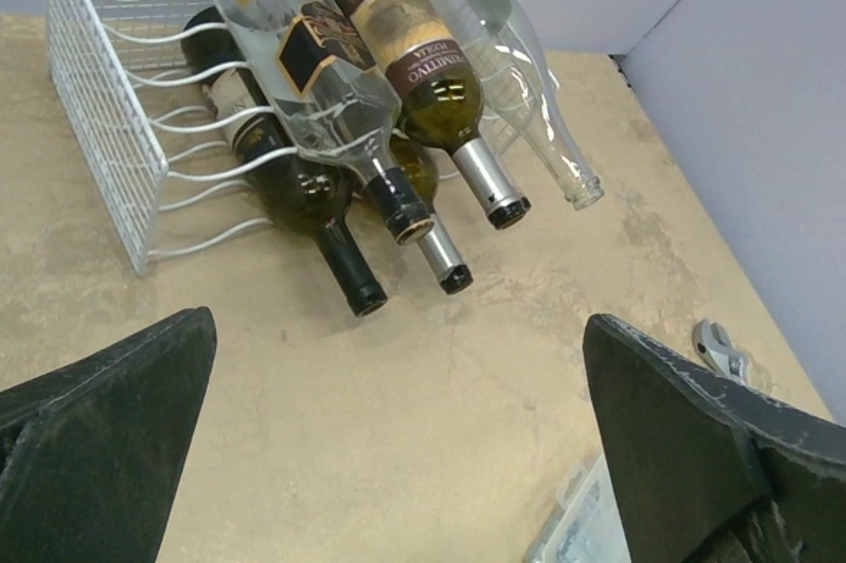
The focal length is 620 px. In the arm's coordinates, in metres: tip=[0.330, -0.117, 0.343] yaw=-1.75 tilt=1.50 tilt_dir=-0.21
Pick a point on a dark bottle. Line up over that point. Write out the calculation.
Dark bottle: at (304, 187)
Where the gripper would land: (191, 547)
Gap right in the image ~ 0.019 m
Gap up in the image ~ 0.243 m
Image right, in the arm's axes = (cos(yaw), sin(yaw)) = (cos(-1.75), sin(-1.75)) = (-0.178, -0.984)
Image up, in the arm's axes = (-sin(yaw), cos(yaw)) = (0.984, -0.178)
Move = gap right * image right + gap up * image up = 0.019 * (-0.178, -0.984) + 0.243 * (0.984, -0.178) = (0.236, -0.062) m
Goal = tip + move = (0.330, -0.117) + (0.236, -0.062) = (0.566, -0.179) m
Distance to move = sqrt(0.236**2 + (-0.062)**2) = 0.244 m
Lined up before moving (within 0.02 m)? 0.244 >= 0.02, so no
